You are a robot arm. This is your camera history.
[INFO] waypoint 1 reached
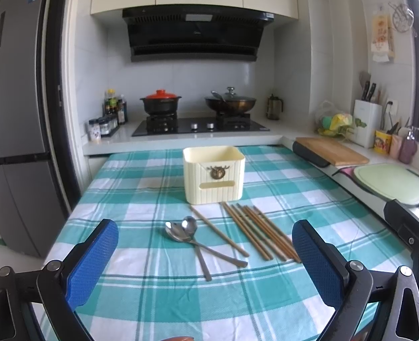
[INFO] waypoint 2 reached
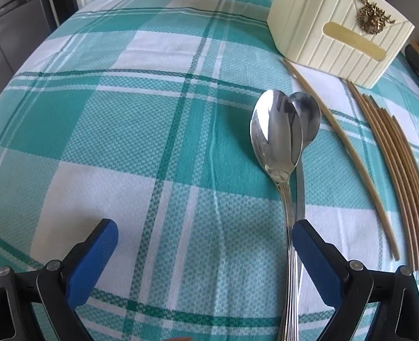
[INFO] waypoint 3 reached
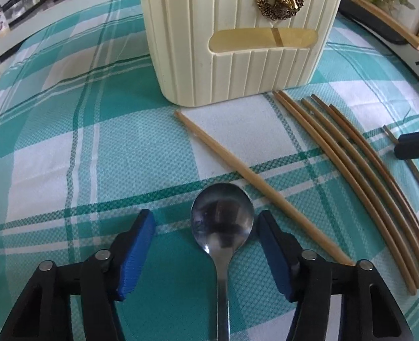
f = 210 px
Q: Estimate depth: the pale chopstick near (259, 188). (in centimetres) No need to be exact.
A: 13
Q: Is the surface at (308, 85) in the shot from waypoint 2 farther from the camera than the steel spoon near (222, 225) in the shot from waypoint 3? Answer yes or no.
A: Yes
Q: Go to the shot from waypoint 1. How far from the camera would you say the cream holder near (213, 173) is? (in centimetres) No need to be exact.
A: 53
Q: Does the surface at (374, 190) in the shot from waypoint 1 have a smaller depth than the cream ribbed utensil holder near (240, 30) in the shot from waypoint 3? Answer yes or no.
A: No
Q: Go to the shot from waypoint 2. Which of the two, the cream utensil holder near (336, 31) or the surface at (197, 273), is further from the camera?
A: cream utensil holder near (336, 31)
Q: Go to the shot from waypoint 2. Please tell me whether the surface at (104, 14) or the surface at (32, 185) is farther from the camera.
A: surface at (104, 14)
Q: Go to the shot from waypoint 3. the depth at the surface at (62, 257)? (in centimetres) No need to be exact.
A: 10
